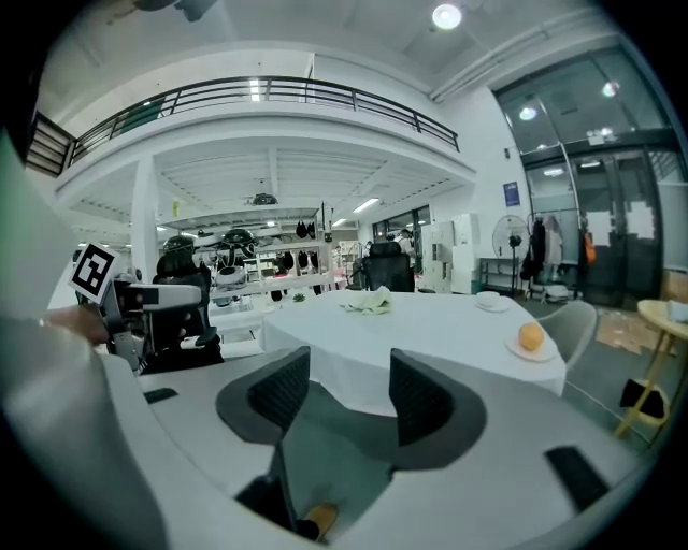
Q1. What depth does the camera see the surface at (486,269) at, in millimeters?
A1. 2584 millimeters.

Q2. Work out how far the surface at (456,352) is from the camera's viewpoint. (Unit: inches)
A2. 13.4 inches.

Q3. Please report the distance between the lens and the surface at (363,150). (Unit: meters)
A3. 1.774 meters.

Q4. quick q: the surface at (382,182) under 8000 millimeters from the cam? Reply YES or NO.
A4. YES.

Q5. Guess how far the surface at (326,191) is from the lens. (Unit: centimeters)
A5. 353.9 centimeters.

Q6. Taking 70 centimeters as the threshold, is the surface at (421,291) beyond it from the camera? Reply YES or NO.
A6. YES.

